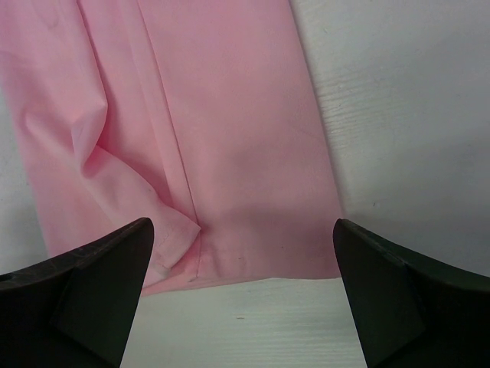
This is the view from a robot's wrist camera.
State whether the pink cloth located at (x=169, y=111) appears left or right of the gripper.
left
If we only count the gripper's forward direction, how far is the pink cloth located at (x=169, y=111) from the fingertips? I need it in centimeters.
9.2 centimeters
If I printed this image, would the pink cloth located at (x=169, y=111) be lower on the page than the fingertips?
no
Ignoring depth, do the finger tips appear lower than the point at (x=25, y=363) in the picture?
no
